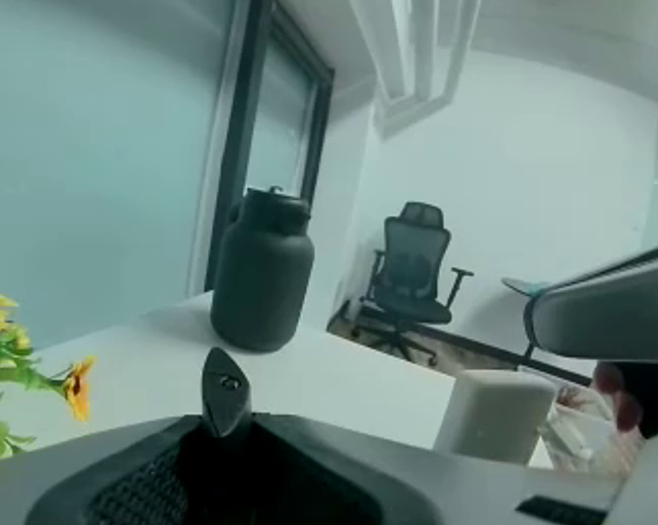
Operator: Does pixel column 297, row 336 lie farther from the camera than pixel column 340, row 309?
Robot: No
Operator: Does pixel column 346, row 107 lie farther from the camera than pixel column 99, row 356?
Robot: Yes
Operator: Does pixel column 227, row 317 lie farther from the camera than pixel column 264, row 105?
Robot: No
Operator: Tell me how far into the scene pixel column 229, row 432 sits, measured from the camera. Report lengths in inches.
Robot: It's 3.6 inches away.
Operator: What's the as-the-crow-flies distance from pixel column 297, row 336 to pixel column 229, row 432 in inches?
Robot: Around 16.1 inches.
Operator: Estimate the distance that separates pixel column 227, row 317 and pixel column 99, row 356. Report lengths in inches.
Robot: About 6.8 inches apart.
